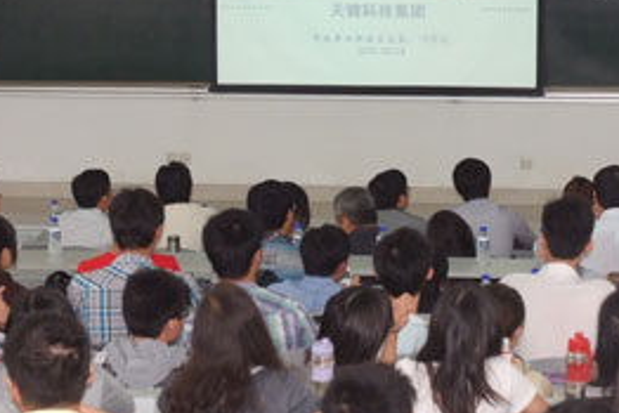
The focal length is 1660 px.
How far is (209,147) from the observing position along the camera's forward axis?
11329 millimetres

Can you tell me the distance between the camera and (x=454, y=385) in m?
4.21

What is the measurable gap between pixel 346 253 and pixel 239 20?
17.6 ft

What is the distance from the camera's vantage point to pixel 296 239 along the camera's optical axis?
712 cm

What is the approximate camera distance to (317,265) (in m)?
5.88

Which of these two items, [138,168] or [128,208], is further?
[138,168]

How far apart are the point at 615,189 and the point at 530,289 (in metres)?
1.50

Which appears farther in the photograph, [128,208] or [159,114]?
[159,114]

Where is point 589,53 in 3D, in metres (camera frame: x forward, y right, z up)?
(10.86, 1.84, 1.01)

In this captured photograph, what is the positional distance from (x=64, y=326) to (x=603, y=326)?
4.95 feet

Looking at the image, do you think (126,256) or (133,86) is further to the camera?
(133,86)

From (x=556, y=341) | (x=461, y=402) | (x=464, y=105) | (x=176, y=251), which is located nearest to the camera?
(x=461, y=402)

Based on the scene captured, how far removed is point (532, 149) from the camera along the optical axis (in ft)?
36.2

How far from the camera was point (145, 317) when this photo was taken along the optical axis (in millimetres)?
4801

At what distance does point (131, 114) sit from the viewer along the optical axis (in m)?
11.4

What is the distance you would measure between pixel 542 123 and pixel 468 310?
22.7ft

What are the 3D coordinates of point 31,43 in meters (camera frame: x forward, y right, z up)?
(11.39, -1.88, 1.11)

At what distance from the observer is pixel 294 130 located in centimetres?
1125

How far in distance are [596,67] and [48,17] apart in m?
3.69

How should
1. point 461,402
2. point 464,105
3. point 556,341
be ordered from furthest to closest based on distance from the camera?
point 464,105 → point 556,341 → point 461,402

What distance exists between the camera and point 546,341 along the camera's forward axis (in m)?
5.44

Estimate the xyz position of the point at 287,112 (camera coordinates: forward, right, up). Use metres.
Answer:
(11.23, -0.15, 0.64)

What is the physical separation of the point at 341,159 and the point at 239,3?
49.1 inches
